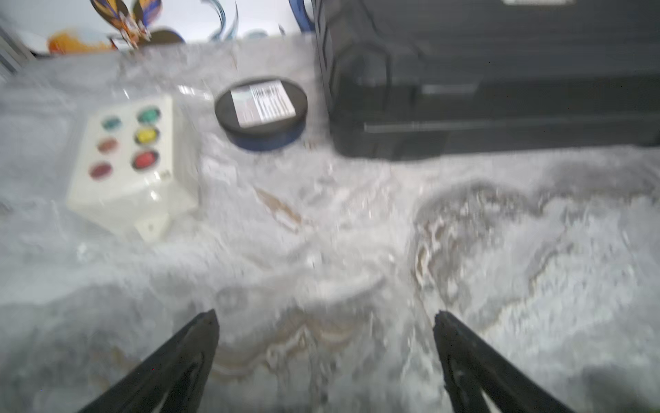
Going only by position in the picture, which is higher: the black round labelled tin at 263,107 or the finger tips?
the black round labelled tin at 263,107

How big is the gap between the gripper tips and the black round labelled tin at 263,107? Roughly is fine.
7 in

